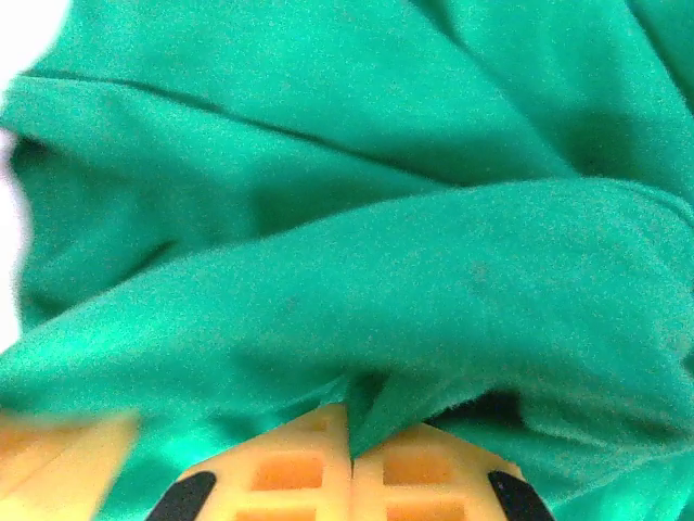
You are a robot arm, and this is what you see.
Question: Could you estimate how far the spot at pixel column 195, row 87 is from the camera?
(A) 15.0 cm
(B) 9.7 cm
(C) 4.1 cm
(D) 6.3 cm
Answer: (A)

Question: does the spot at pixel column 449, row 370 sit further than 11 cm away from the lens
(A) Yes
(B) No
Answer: (B)

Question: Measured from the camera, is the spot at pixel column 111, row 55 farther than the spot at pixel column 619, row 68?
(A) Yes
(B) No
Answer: (A)

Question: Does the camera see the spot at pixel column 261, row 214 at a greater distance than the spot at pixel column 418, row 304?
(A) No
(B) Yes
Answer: (B)

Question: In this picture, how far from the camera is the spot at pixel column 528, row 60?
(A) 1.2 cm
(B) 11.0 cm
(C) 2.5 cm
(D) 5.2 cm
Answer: (B)

